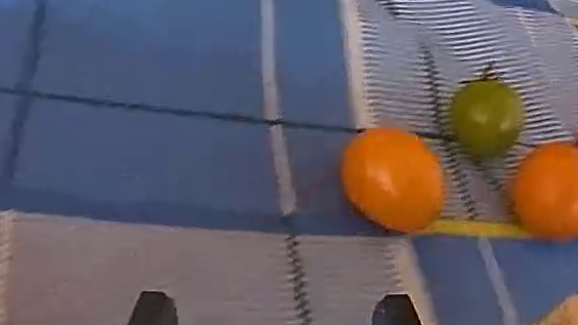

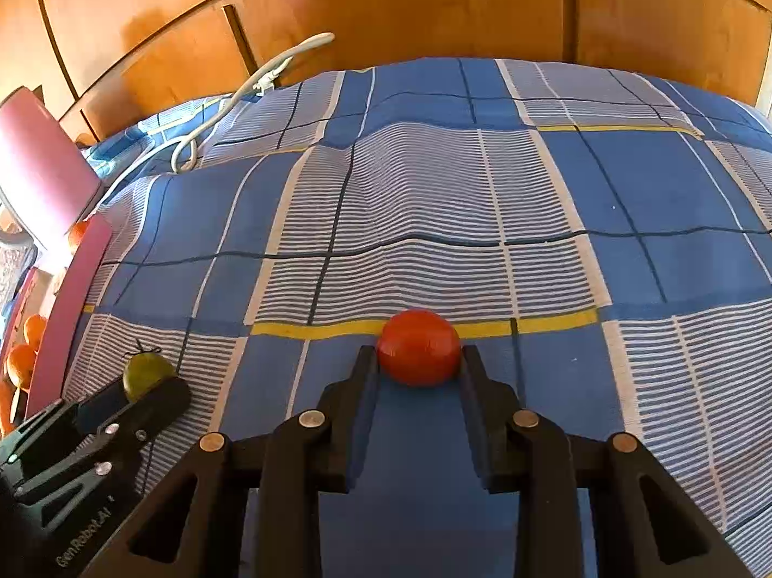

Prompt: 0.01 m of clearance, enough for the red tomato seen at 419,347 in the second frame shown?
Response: No

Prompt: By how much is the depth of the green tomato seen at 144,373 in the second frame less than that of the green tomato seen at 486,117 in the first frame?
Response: 0.136 m

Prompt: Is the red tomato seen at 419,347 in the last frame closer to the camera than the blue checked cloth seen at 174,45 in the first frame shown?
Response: Yes

